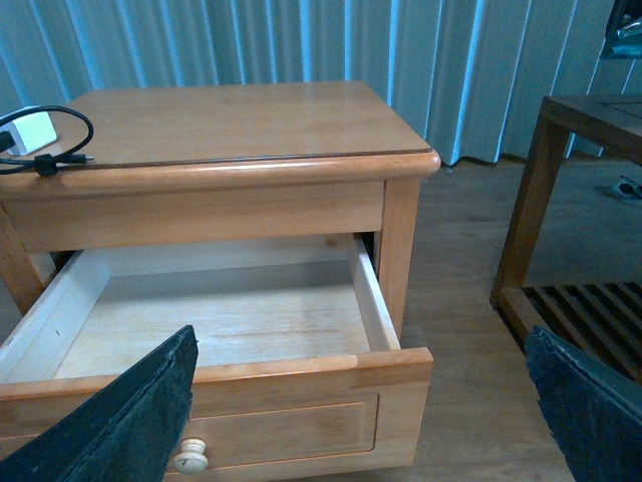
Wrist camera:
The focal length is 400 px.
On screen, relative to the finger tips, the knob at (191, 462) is lower.
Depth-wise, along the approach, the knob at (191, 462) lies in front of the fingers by 97 millimetres.
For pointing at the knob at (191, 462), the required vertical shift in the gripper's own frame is down.
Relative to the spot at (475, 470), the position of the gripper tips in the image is higher.
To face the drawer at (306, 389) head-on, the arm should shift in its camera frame down.
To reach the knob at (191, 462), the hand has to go left.
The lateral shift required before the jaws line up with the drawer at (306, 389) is 20 millimetres left.
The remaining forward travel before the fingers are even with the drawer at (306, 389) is 124 millimetres.
